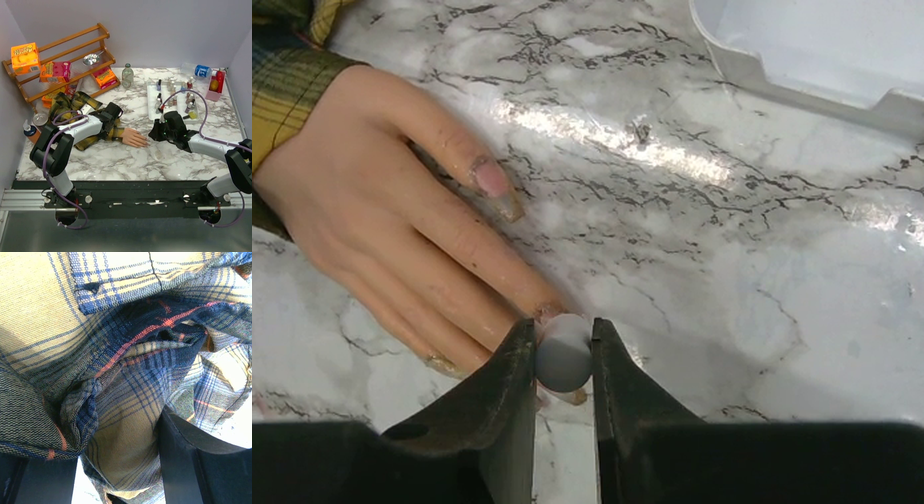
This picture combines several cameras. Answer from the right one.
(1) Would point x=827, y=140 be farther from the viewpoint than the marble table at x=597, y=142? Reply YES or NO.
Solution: NO
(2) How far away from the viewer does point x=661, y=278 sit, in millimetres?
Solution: Roughly 185 mm
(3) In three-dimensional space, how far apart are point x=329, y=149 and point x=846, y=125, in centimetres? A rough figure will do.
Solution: Roughly 18 cm
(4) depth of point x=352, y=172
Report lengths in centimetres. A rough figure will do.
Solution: Roughly 19 cm
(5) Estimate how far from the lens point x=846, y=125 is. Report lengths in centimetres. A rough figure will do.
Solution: Roughly 16 cm
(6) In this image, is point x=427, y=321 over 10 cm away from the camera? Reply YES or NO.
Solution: YES
